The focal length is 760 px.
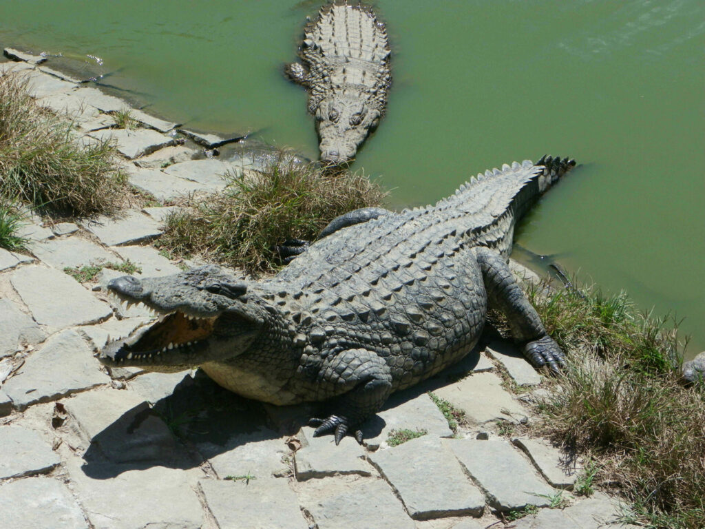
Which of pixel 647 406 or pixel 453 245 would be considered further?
pixel 453 245

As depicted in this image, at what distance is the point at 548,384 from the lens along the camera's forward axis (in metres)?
5.40

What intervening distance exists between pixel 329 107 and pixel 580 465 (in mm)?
6977

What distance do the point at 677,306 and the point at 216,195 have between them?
4502mm

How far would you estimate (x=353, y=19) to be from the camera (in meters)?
13.5

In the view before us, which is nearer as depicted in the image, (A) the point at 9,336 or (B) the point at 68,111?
(A) the point at 9,336

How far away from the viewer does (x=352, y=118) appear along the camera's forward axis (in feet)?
33.2

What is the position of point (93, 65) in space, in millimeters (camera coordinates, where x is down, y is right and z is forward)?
(-2942, -3829, 11289)

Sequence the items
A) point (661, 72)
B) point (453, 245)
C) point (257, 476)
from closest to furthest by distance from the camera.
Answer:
point (257, 476), point (453, 245), point (661, 72)

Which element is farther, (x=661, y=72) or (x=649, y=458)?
(x=661, y=72)

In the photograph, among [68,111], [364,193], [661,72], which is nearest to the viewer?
[364,193]

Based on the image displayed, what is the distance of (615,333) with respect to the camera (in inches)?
238

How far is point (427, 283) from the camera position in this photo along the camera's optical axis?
5402 mm

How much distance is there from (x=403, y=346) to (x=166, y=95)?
7.01 metres

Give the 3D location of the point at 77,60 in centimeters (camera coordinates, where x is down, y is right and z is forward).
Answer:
(-305, -412, 1141)

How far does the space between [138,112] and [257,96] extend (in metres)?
1.85

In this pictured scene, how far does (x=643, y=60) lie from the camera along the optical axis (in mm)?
11594

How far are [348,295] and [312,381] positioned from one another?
62cm

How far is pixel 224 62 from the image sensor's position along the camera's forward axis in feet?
38.6

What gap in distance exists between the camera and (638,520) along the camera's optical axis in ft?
13.4

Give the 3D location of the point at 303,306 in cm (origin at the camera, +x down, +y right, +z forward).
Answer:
(26, -31, 480)

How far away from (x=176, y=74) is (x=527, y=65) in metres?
5.27

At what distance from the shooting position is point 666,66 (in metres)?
11.4
